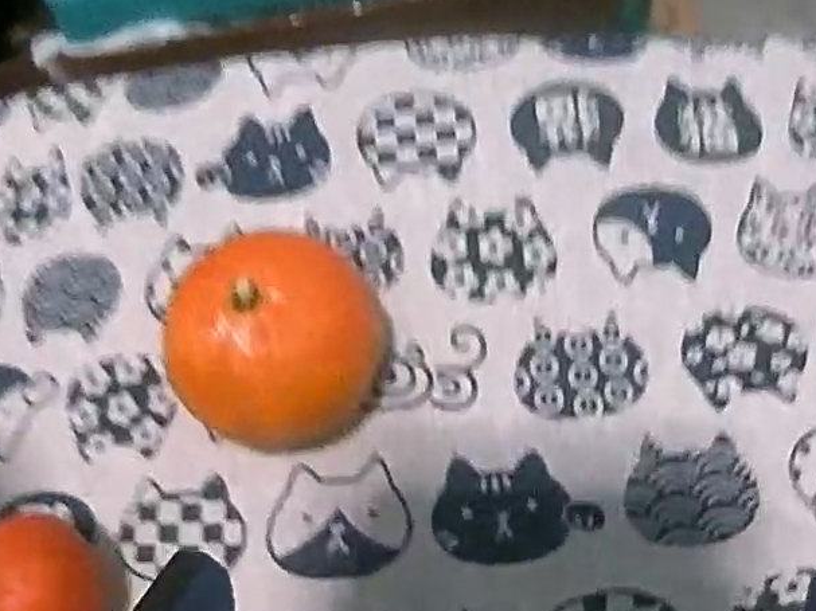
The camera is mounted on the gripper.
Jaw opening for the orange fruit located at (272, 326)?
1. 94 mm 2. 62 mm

2

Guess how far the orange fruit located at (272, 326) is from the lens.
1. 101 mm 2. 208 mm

2

